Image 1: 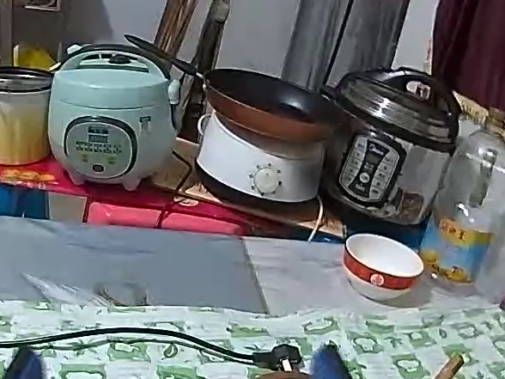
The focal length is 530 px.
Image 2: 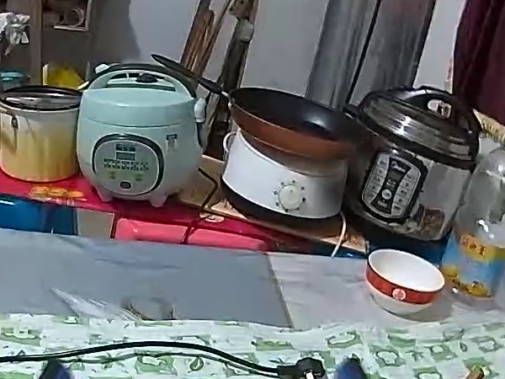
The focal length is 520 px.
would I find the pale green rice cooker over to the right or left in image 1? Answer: left
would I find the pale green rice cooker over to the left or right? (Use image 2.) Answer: left
